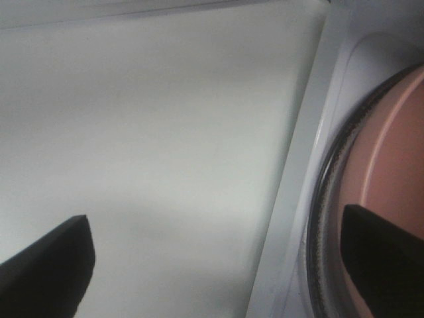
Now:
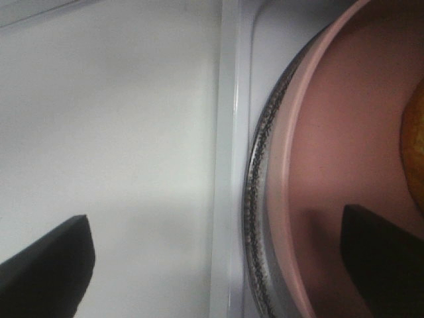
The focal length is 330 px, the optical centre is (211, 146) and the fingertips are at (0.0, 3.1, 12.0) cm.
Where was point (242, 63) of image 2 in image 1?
[337, 76]
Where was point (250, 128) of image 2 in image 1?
[330, 134]
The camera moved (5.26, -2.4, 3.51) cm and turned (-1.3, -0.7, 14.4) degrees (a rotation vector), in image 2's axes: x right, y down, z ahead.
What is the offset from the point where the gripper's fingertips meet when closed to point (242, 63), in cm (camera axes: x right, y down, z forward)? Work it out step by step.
Match in image 1: (337, 76)
Lens distortion: small
With the camera's turn undone = (337, 76) rotated by (1.3, 0.7, -14.4) degrees = (320, 38)
Disparity in x = 320 - 242 = 78 px
Pixels from centre = 320 - 211 = 109 px
Depth = (focal length * move right - pixels from centre * move ahead) / disparity = (330 * 5.26 - 109 * 3.51) / 78 = (1735.8 - 382.59) / 78 = 1353.21 / 78 = 17.3 cm
Right of the camera = (x - centre x) * depth / focal length = (242 - 211) * 17.3 / 330 = 1.6 cm
Down from the camera = (y - centre y) * depth / focal length = (63 - 146) * 17.3 / 330 = -4.4 cm
From the fingertips = (right, down, depth) - fingertips = (1.6, -4.4, 17.3) - (0.0, 3.1, 12.0) = (1.6, -7.5, 5.3) cm
Between the fingers? no
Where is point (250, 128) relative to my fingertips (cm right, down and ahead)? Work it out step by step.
Match in image 1: (330, 134)
Lens distortion: small
With the camera's turn undone = (330, 134) rotated by (1.3, 0.7, -14.4) degrees = (327, 97)
Disparity in x = 327 - 250 = 77 px
Pixels from centre = 327 - 211 = 116 px
Depth = (focal length * move right - pixels from centre * move ahead) / disparity = (330 * 5.26 - 116 * 3.51) / 77 = (1735.8 - 407.16) / 77 = 1328.64 / 77 = 17.3 cm
Right of the camera = (x - centre x) * depth / focal length = (250 - 211) * 17.3 / 330 = 2.0 cm
Down from the camera = (y - centre y) * depth / focal length = (128 - 146) * 17.3 / 330 = -0.9 cm
From the fingertips = (right, down, depth) - fingertips = (2.0, -0.9, 17.3) - (0.0, 3.1, 12.0) = (2.0, -4.0, 5.3) cm
Between the fingers? no
